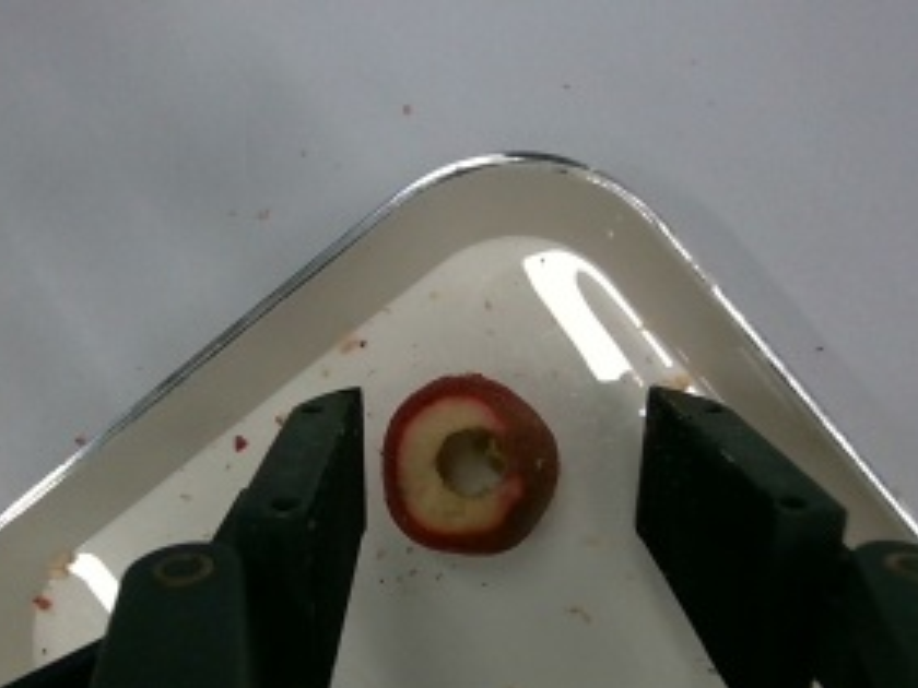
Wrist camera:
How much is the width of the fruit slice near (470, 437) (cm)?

Just about 2.7 cm.

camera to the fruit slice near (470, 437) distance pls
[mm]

Close to 112 mm.

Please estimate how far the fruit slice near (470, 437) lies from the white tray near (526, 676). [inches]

That's roughly 1.8 in.

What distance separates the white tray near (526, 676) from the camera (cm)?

Maybe 12.3 cm.

